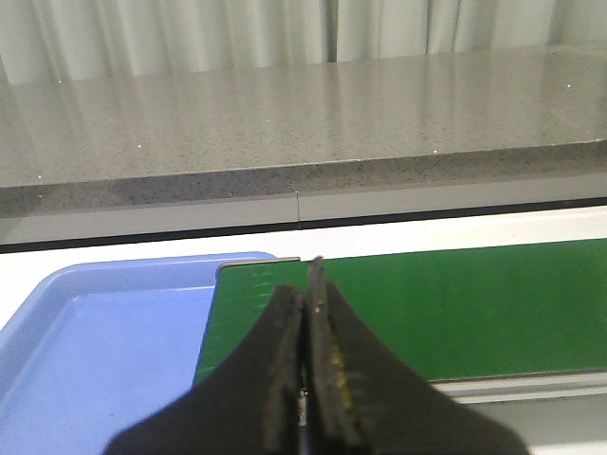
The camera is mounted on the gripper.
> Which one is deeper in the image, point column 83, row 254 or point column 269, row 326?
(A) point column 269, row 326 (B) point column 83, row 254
(B) point column 83, row 254
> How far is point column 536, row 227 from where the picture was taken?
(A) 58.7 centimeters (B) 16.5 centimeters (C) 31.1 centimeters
(A) 58.7 centimeters
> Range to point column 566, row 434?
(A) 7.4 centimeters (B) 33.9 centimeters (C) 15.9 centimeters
(B) 33.9 centimeters
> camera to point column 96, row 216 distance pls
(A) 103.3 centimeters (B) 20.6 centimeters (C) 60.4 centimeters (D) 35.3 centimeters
(C) 60.4 centimeters
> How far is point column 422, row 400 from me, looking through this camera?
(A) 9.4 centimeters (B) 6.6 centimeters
(B) 6.6 centimeters
